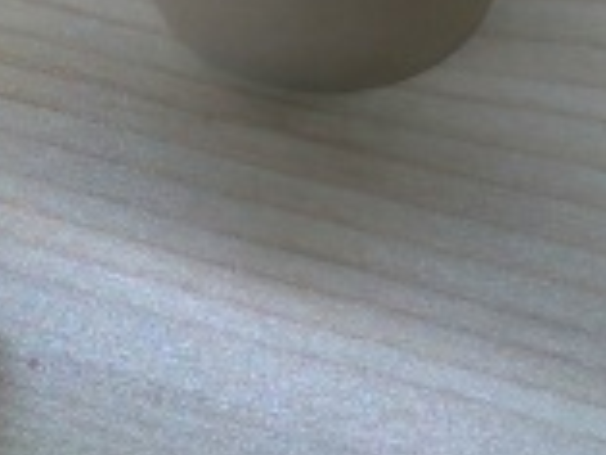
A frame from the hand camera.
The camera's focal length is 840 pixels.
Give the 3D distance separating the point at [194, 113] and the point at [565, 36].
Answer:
5.5 cm
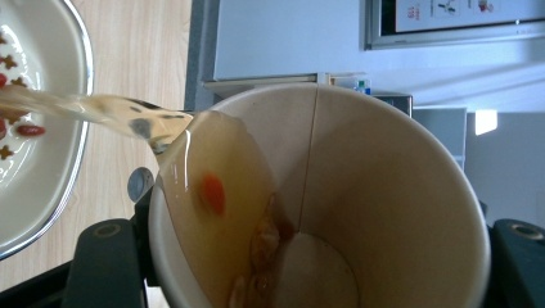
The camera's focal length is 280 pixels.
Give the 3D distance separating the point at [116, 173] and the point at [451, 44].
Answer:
149.2 cm
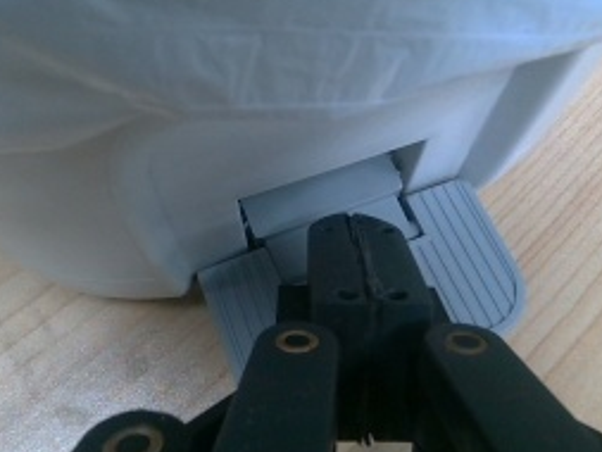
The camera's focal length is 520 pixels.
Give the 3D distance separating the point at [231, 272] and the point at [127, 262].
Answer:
2.0 cm
